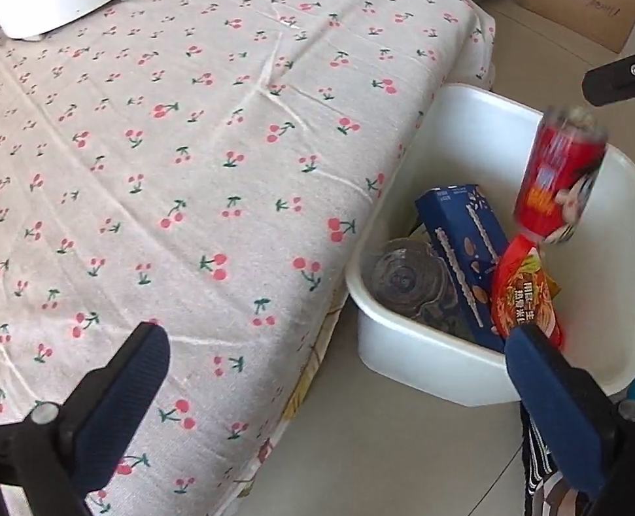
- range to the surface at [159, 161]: 9 inches
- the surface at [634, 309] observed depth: 9 inches
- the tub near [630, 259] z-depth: 10 inches
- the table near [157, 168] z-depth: 9 inches
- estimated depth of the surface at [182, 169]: 9 inches
